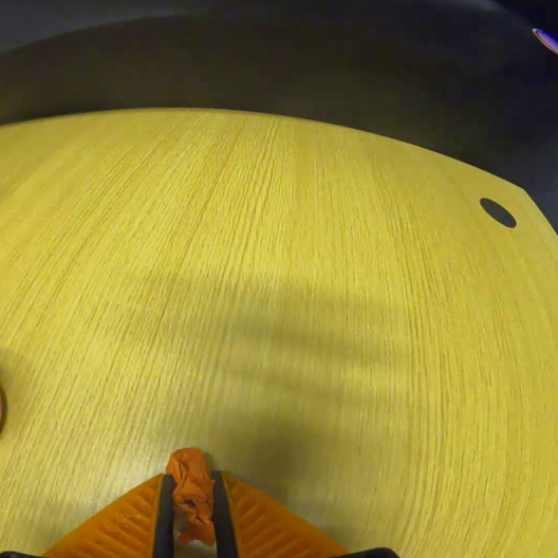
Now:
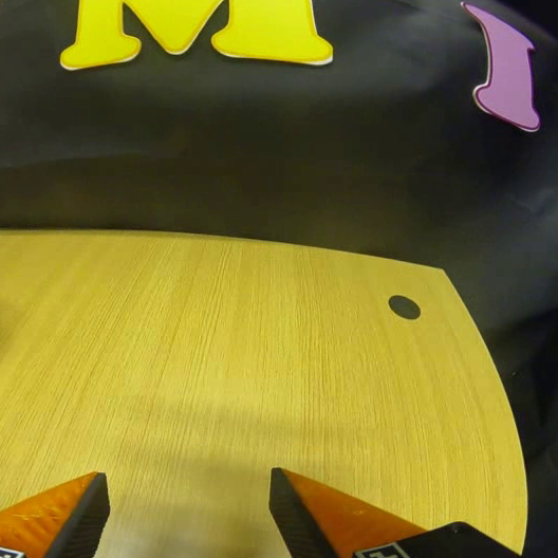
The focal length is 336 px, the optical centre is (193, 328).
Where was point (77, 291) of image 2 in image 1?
[77, 163]
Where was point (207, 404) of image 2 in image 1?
[260, 293]
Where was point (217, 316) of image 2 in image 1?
[268, 182]
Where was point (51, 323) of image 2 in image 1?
[36, 200]
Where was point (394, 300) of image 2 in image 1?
[485, 203]
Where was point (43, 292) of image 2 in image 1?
[34, 170]
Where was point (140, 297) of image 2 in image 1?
[159, 163]
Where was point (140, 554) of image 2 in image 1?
hidden
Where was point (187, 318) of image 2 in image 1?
[226, 183]
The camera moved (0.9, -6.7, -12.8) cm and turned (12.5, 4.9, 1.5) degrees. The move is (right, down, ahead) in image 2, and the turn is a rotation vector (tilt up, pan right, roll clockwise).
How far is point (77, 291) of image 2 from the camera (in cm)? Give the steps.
In image 1: (77, 163)
Lens distortion: too large to triangulate
Depth by eye ~ 45.9 cm
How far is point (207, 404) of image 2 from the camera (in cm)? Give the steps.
In image 1: (260, 293)
Lens distortion: too large to triangulate
Depth by eye ~ 33.0 cm
